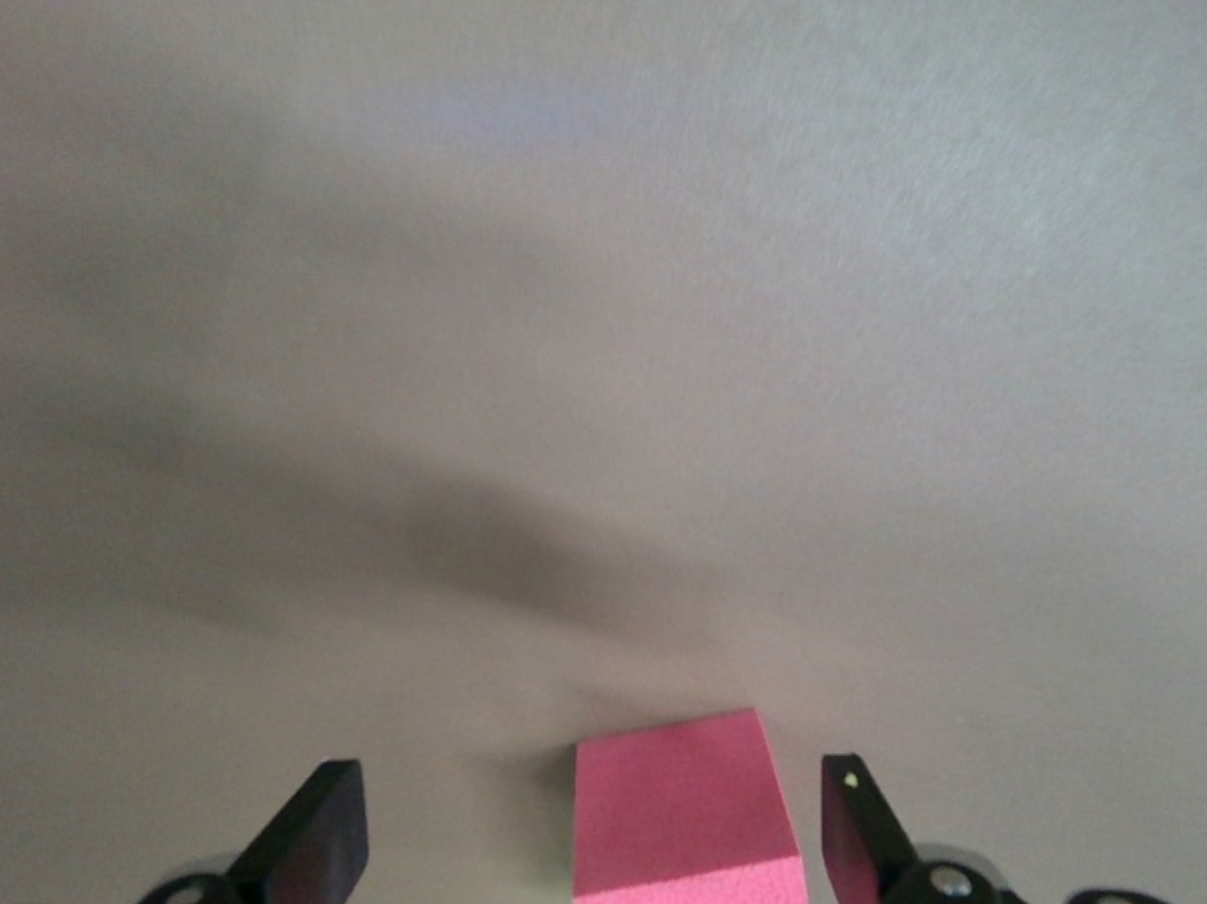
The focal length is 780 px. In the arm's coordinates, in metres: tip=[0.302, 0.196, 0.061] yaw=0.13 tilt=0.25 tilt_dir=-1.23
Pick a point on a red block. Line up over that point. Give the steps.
Red block: at (688, 862)
Where the gripper would land: (594, 607)
Error right in the picture ≈ 0.023 m
Error up in the picture ≈ -0.043 m
Picture right, in the arm's axes = (cos(yaw), sin(yaw)) = (cos(0.13), sin(0.13)) = (0.992, 0.130)
Picture up, in the arm's axes = (-sin(yaw), cos(yaw)) = (-0.130, 0.992)
Move = error right × picture right + error up × picture up = 0.023 × (0.992, 0.130) + (-0.043) × (-0.130, 0.992) = (0.028, -0.040) m
Goal = tip + move = (0.302, 0.196) + (0.028, -0.040) = (0.330, 0.156) m
Length of the move = √(0.028² + (-0.040)²) = 0.049 m
Lined up before moving (within 0.02 m)? 0.049 ≥ 0.02, so no
